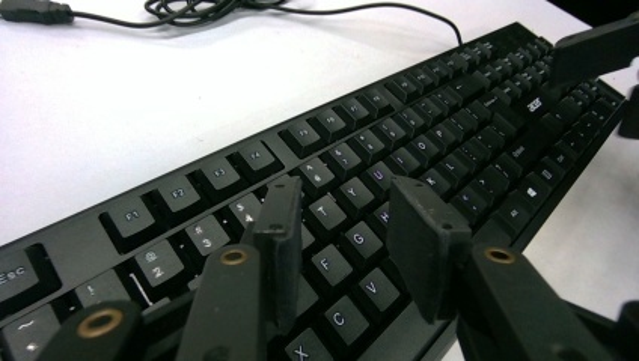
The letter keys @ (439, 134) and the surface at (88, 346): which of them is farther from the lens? the letter keys @ (439, 134)
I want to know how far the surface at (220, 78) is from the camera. ~20.9 cm
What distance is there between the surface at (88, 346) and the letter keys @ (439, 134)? ~18.6 cm
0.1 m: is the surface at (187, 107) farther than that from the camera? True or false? true
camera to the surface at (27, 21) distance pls ~19.7 cm
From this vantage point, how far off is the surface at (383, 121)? ~18.8 cm
